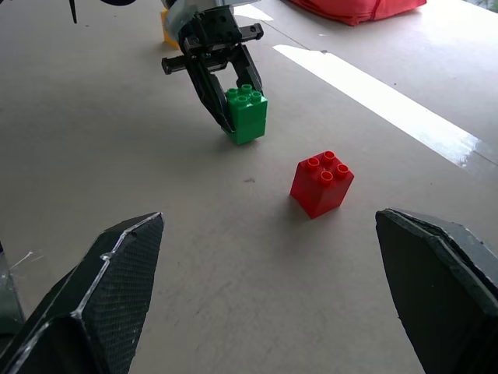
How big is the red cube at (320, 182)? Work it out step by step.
Real size ~ 4.5 cm
Edges: (299, 201), (342, 164)
Size in pixels = sqrt((342 - 299)**2 + (201 - 164)**2) = 57 px
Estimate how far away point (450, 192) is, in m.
0.262
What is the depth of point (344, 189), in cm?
23.4
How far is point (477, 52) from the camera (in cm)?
43.6
